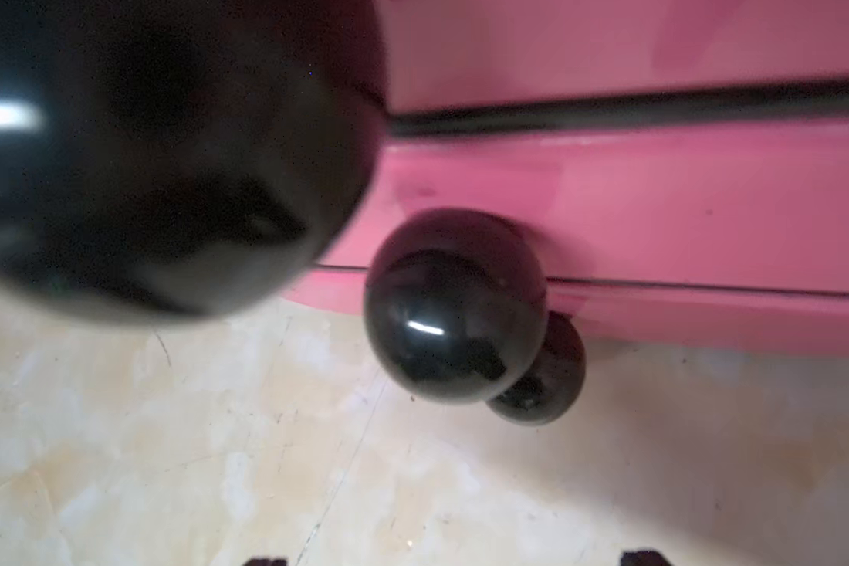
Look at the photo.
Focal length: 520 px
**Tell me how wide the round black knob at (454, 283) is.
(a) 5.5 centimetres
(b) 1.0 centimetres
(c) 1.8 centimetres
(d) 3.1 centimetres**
(d)

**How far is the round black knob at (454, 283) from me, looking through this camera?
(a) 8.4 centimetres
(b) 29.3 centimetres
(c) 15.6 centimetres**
(a)

